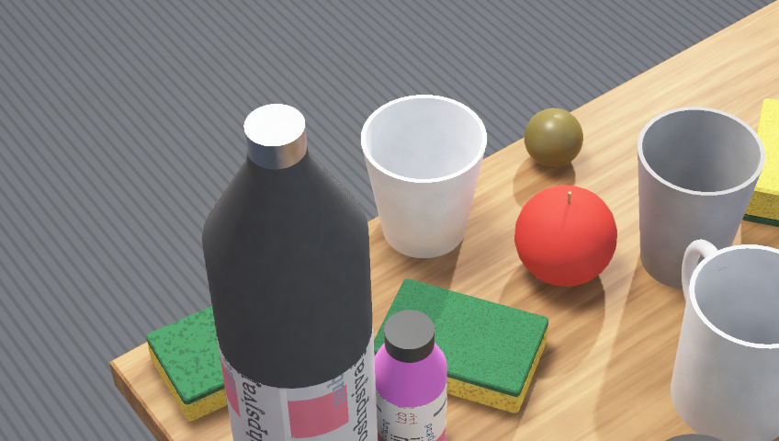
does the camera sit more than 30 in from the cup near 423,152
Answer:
yes
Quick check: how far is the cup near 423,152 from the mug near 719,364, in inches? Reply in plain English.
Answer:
It comes to 11.2 in.
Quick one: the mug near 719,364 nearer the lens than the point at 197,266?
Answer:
yes
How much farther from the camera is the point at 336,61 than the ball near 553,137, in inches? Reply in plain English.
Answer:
Depth difference is 47.9 in.
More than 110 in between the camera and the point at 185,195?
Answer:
no
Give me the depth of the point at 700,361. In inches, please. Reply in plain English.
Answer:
Estimated at 37.9 in.
